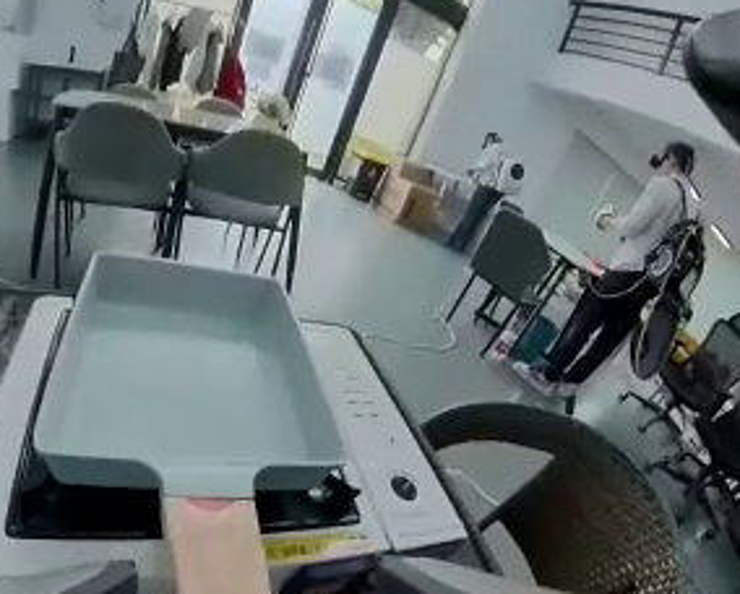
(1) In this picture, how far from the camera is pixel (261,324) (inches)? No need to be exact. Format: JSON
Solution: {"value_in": 13}
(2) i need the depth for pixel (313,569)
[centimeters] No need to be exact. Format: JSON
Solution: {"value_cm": 20}
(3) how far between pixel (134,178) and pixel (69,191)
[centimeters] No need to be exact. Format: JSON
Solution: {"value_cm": 27}
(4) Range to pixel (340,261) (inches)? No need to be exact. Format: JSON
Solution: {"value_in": 116}
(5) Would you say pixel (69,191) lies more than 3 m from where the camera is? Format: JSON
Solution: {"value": false}
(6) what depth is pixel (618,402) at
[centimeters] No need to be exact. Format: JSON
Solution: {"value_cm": 303}
